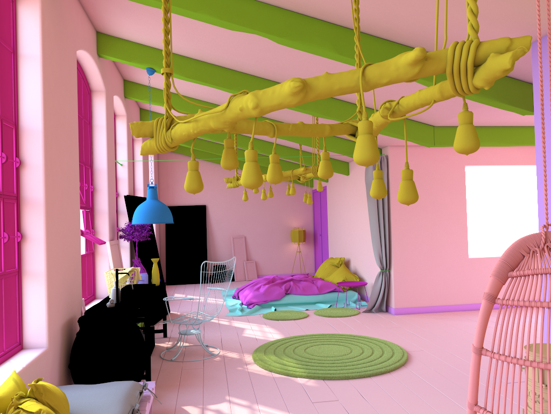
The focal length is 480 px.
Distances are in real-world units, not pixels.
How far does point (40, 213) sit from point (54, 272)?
534 millimetres

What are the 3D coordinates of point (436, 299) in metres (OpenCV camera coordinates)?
(2.82, 1.53, 8.38)

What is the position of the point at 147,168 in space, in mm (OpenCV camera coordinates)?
(-2971, -1023, 11095)

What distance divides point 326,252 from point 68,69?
363 inches

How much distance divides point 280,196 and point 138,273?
27.7 feet

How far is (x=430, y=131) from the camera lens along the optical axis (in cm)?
662

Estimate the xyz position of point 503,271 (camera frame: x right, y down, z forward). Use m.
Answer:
(0.90, 0.23, 1.90)

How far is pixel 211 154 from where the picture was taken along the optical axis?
13.7 metres

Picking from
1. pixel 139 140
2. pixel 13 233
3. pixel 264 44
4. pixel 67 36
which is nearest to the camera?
pixel 13 233

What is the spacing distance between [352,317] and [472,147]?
21.7 feet

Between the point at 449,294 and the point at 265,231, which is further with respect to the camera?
the point at 265,231

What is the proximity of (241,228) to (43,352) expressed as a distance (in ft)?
33.5

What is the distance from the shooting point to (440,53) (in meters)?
1.77

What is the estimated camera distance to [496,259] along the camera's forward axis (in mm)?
8555

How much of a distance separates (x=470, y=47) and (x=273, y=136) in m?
1.31

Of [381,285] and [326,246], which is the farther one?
[326,246]

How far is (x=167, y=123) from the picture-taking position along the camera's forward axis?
258cm

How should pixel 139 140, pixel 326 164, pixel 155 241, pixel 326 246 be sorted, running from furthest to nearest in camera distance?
pixel 326 246
pixel 139 140
pixel 155 241
pixel 326 164

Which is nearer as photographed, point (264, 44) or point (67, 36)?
point (67, 36)

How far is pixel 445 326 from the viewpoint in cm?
729

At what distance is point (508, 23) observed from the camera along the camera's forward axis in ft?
12.1

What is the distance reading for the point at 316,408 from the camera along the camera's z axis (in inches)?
168

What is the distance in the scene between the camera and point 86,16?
5.49 metres
